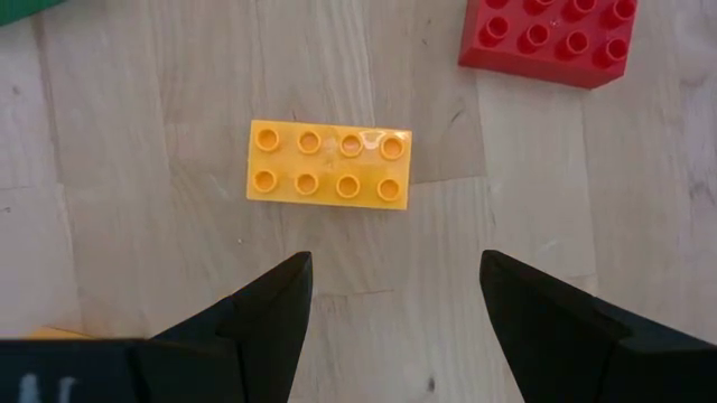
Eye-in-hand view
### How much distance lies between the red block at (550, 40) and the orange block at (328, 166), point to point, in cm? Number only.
10.2

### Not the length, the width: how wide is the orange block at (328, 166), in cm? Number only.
3.0

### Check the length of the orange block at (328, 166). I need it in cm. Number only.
6.2

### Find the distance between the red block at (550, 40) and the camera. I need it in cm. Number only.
14.3

